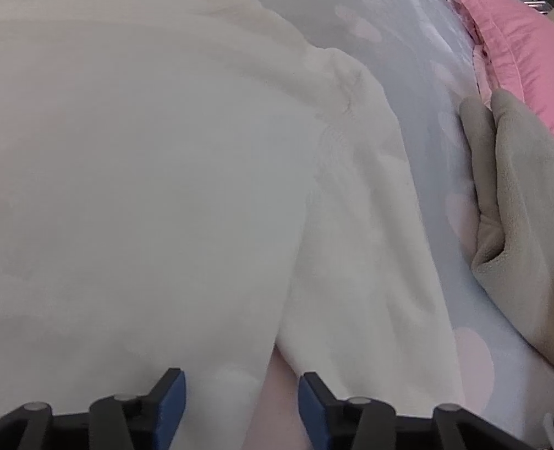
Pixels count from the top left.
Checking: how far is the surface at 354,90 from my camera right now? Use metres.
0.370

Tell me: the surface at 1,266 or the surface at 419,427, which is nearer the camera?
surface at 419,427

Which of the surface at 509,215 and the surface at 75,324 is the camera farther from?
surface at 509,215

What is the direct line distance between the surface at 354,300 and the surface at 392,366? Use metres.
0.048

Length of the straight line joining the surface at 419,427 and the surface at 75,324? Use metres.
0.135

Tell me the distance between the surface at 354,90 and the surface at 1,266. Use metres.
0.325

Range to the surface at 354,300? Use metres.
0.243

